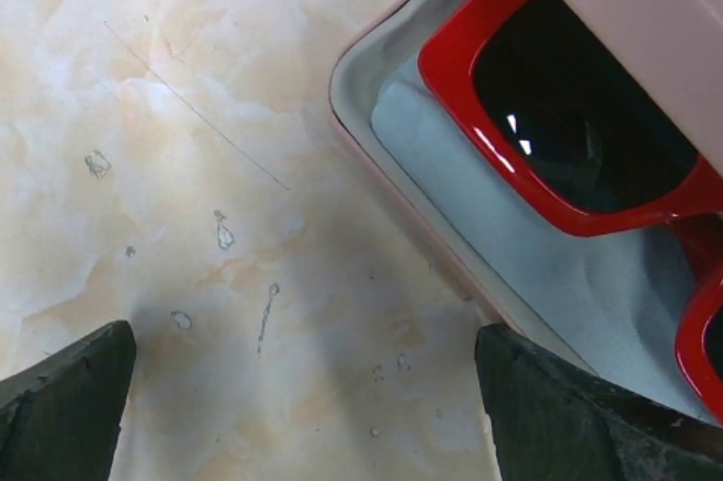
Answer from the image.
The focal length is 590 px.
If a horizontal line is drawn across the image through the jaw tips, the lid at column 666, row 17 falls above it.
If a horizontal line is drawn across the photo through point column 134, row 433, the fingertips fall above it.
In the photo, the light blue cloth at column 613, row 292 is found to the right of the gripper.
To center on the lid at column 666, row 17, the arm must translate right.
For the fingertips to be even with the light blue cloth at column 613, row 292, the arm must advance 1.1 centimetres.
